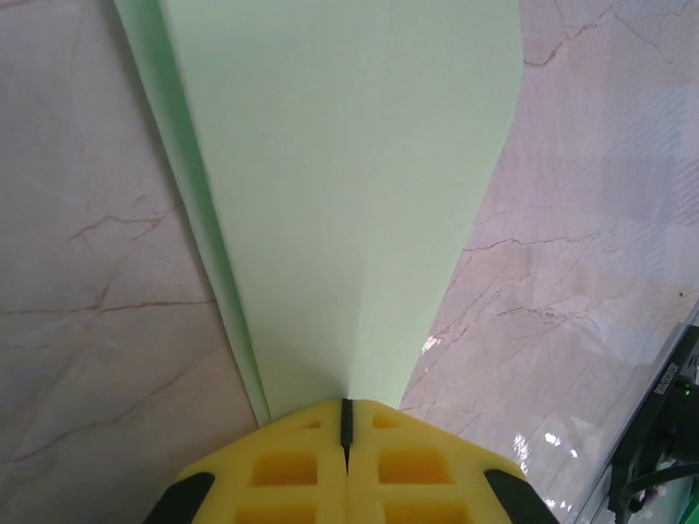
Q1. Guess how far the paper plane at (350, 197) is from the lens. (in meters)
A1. Depth: 0.086 m.

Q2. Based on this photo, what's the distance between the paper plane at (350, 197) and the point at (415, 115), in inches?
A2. Estimated: 1.0 in.

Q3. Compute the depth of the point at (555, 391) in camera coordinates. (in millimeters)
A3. Its depth is about 186 mm.

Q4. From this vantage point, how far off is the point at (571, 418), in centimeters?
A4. The camera is 21.0 cm from the point at (571, 418).

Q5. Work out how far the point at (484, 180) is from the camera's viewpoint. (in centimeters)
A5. Roughly 11.7 cm.

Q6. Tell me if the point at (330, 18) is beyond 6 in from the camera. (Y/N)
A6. N

